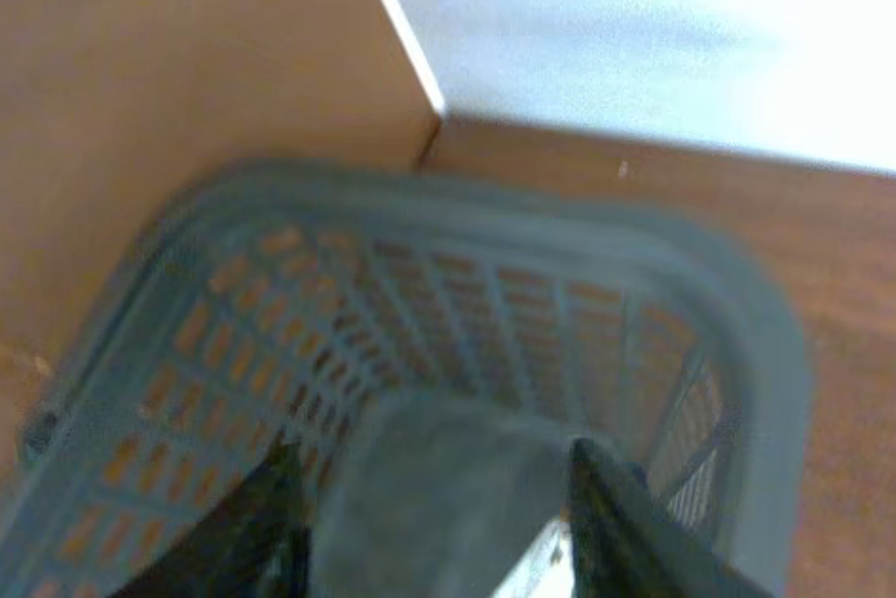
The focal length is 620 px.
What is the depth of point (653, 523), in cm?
7.1
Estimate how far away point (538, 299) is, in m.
0.306
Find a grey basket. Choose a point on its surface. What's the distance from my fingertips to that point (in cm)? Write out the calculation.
Where the fingertips would meet: pixel (433, 475), depth ≈ 9.5 cm
Grey basket: pixel (327, 285), depth ≈ 39.1 cm
Forward = object depth - fingertip depth = 39.1 - 9.5 = 29.6 cm
Right of the fingertips ≈ -7.0 cm
Down from the fingertips ≈ -1.6 cm
Total distance = sqrt(forward^2 + right^2 + down^2) = sqrt(29.6^2 + (-7.0)^2 + (-1.6)^2) = 30.5 cm
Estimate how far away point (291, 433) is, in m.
0.436
